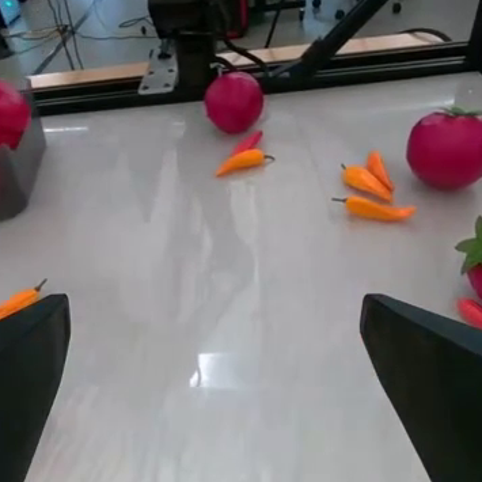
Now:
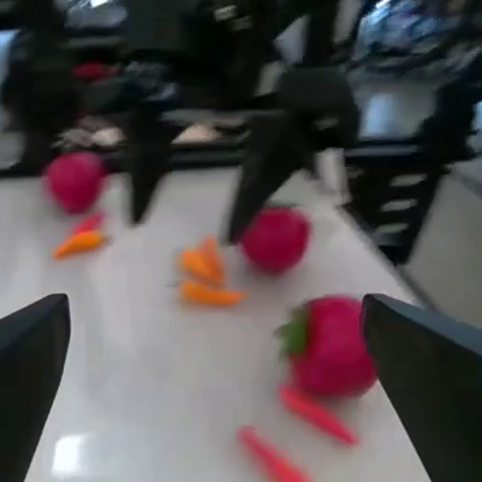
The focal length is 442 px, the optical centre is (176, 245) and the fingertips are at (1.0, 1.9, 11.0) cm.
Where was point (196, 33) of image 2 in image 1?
out of view
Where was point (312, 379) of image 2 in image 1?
out of view
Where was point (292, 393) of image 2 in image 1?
[476, 308]
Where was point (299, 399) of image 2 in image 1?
out of view
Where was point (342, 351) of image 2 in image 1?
out of view
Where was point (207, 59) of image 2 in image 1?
out of view
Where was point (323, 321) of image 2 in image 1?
out of view
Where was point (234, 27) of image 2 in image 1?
out of view
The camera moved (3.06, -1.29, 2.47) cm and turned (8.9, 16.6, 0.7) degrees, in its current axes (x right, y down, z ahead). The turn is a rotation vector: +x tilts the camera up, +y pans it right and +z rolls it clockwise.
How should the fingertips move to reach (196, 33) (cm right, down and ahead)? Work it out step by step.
Same point in image 1: out of view, so can't triangulate
Depth by eye ≈ 23.7 cm
Right of the camera = (x - centre x) × depth / focal length = (196 - 176) × 23.7 / 442 = 1.1 cm
Down from the camera = (y - centre y) × depth / focal length = (33 - 245) × 23.7 / 442 = -11.4 cm
From the fingertips = (right, down, depth) - fingertips = (1.1, -11.4, 23.7) - (1.0, 1.9, 11.0) = (0.1, -13.3, 12.7) cm
Between the fingers? no
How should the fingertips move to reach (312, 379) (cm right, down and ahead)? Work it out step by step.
Same point in image 1: out of view, so can't triangulate
Depth by eye ≈ 29.2 cm
Right of the camera = (x - centre x) × depth / focal length = (312 - 176) × 29.2 / 442 = 9.0 cm
Down from the camera = (y - centre y) × depth / focal length = (379 - 245) × 29.2 / 442 = 8.9 cm
From the fingertips = (right, down, depth) - fingertips = (9.0, 8.9, 29.2) - (1.0, 1.9, 11.0) = (8.0, 7.0, 18.2) cm
Between the fingers? no
